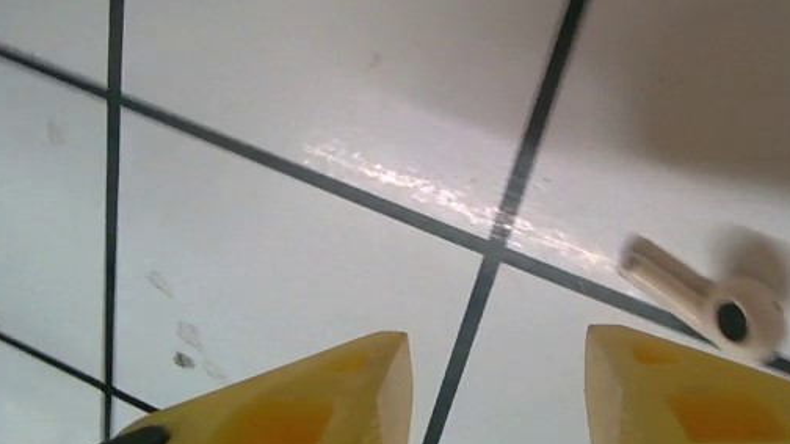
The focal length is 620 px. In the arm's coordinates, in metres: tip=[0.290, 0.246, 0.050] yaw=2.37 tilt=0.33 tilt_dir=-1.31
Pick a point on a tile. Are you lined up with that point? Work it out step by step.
Tile: pixel (41, 126)
Spot straight below the gripper: (547, 240)
Error right in the image ≈ -0.133 m
Error up in the image ≈ 0.018 m
Image right, in the arm's axes = (cos(yaw), sin(yaw)) = (cos(2.37), sin(2.37)) = (-0.717, 0.697)
Image up, in the arm's axes = (-sin(yaw), cos(yaw)) = (-0.697, -0.717)
Move = error right · image right + error up · image up = -0.133 · (-0.717, 0.697) + 0.018 · (-0.697, -0.717) = (0.083, -0.106) m
Goal = tip + move = (0.290, 0.246) + (0.083, -0.106) = (0.373, 0.140) m
Distance to move = √(0.083² + (-0.106)²) = 0.135 m
Lined up (within 0.02 m)? 0.135 ≥ 0.02, so no
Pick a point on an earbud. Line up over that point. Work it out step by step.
Earbud: pixel (735, 309)
Spot straight below the gripper: (547, 240)
Error right in the image ≈ 0.037 m
Error up in the image ≈ -0.008 m
Image right, in the arm's axes = (cos(yaw), sin(yaw)) = (cos(2.37), sin(2.37)) = (-0.717, 0.697)
Image up, in the arm's axes = (-sin(yaw), cos(yaw)) = (-0.697, -0.717)
Move = error right · image right + error up · image up = 0.037 · (-0.717, 0.697) + (-0.008) · (-0.697, -0.717) = (-0.021, 0.032) m
Goal = tip + move = (0.290, 0.246) + (-0.021, 0.032) = (0.269, 0.278) m
Distance to move = √((-0.021)² + 0.032²) = 0.038 m
Lined up before the move (within 0.02 m)? 0.038 ≥ 0.02, so no
